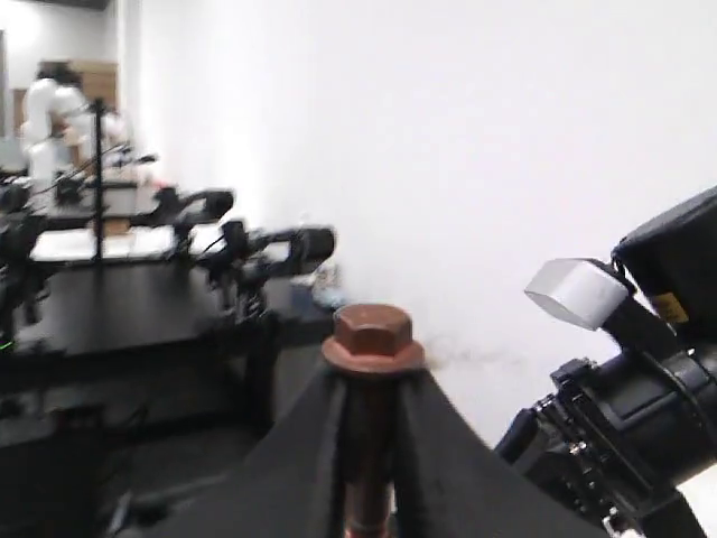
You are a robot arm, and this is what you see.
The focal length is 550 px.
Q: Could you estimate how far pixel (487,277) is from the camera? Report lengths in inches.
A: 34.1
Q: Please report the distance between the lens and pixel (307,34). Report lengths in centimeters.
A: 127.2
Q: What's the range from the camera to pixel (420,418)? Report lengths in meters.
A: 0.091
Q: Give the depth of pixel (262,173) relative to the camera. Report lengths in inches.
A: 59.7
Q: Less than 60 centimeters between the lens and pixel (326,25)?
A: no
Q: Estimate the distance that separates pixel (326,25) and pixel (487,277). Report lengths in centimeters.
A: 68.0
